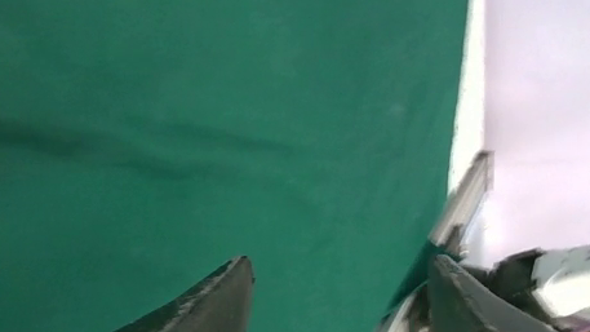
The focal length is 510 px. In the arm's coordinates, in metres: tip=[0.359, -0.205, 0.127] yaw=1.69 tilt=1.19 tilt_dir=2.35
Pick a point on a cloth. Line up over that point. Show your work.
Cloth: at (249, 102)
Spot straight below the gripper: (92, 208)
Error right in the picture ≈ 0.100 m
Error up in the picture ≈ 0.033 m
Picture right, in the arm's axes = (cos(yaw), sin(yaw)) = (cos(1.69), sin(1.69)) = (-0.119, 0.993)
Picture up, in the arm's axes = (-sin(yaw), cos(yaw)) = (-0.993, -0.119)
Move = error right × picture right + error up × picture up = 0.100 × (-0.119, 0.993) + 0.033 × (-0.993, -0.119) = (-0.045, 0.095) m
Target = tip + move = (0.359, -0.205) + (-0.045, 0.095) = (0.314, -0.110) m
Length of the move = √((-0.045)² + 0.095²) = 0.105 m
Already lined up (within 0.02 m)? 0.105 ≥ 0.02, so no
